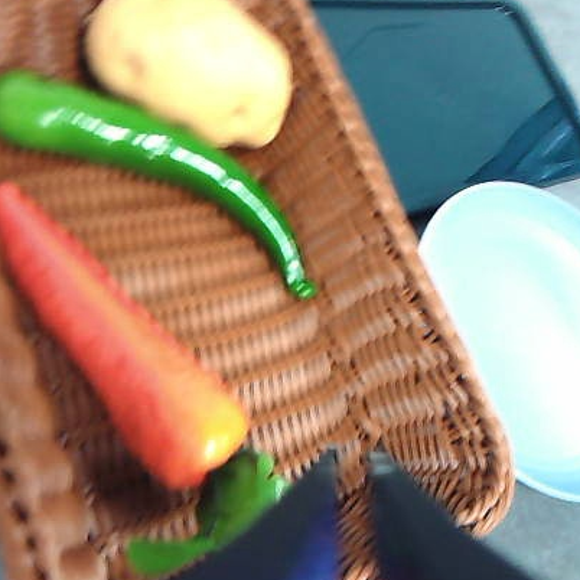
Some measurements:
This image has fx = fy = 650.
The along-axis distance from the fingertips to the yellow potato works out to 20.0 centimeters.
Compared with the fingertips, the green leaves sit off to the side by 4.9 centimeters left.
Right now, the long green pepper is 22.0 centimeters from the gripper tips.
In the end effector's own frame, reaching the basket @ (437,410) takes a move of 3.7 centimeters right, 6.4 centimeters down and 16.1 centimeters forward.
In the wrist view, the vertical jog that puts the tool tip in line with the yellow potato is 8.2 centimeters up.
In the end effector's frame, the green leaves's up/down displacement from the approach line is 6.7 centimeters down.
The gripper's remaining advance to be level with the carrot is 12.2 centimeters.
